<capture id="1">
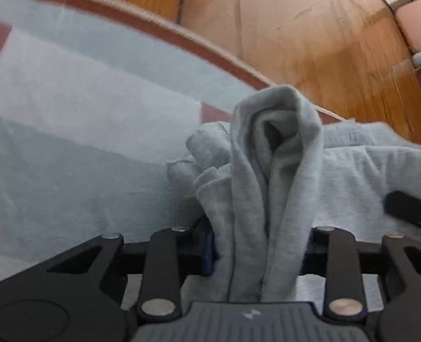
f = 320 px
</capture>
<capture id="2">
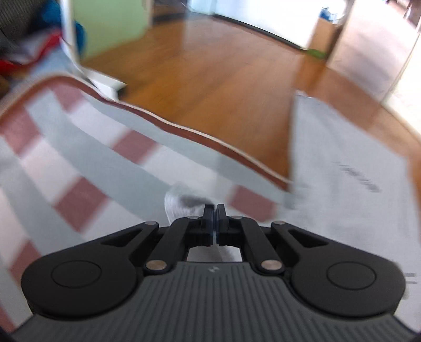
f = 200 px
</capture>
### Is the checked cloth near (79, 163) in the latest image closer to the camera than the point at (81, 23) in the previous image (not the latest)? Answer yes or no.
No

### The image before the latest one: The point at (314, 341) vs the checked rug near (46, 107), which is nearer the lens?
The point at (314, 341)

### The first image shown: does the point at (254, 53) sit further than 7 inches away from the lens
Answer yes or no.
Yes

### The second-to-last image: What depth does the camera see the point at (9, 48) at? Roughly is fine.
Approximately 5 inches

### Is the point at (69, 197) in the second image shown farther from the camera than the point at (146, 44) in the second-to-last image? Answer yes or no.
Yes

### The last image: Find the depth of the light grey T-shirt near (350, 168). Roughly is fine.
Approximately 15 inches

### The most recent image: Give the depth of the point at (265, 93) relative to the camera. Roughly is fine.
Approximately 19 inches

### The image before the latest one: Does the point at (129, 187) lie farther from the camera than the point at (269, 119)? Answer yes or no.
Yes

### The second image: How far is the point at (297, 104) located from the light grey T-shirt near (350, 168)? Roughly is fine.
Approximately 9 inches

